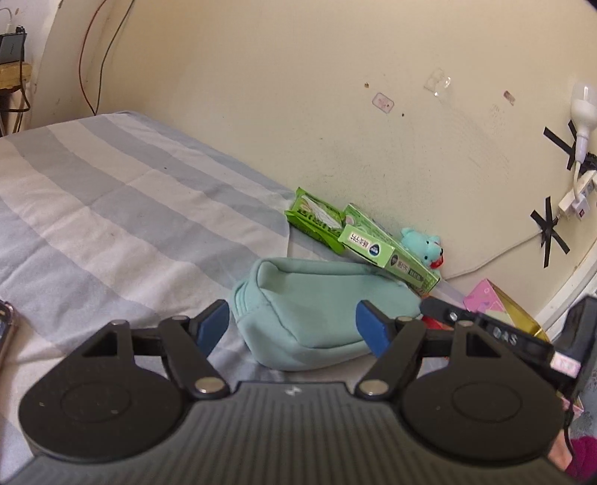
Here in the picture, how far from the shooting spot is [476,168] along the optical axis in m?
0.42

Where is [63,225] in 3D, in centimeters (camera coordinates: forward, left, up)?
(17.2, 18.7, 1.2)

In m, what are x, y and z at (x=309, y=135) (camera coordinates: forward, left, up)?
(0.440, -0.031, 0.174)

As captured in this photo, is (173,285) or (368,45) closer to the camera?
(173,285)

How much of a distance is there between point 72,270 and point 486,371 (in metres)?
0.23

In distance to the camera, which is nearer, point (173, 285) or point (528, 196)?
point (173, 285)

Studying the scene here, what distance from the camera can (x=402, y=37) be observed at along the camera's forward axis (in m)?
0.34

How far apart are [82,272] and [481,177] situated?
0.59m

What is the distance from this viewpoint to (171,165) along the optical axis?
33.7 cm

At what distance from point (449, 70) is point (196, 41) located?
43.4 centimetres

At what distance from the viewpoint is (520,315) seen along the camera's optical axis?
48.7 cm

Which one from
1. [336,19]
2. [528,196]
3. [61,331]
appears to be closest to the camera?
[61,331]

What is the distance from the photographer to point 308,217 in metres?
0.35

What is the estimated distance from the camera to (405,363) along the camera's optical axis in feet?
0.22

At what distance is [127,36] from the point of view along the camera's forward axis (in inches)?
14.24

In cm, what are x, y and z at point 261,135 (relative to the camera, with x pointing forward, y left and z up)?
(45.0, 5.1, 17.7)

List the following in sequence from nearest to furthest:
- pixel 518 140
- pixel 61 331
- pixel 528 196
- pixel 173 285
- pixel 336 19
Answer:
pixel 61 331 < pixel 173 285 < pixel 336 19 < pixel 518 140 < pixel 528 196

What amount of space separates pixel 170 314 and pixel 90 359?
0.12 m

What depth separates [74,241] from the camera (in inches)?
6.65

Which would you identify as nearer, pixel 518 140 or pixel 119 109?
pixel 518 140

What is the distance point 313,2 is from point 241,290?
44.2 centimetres

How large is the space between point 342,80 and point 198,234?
1.079 feet

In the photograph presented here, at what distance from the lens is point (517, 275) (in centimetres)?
51.4
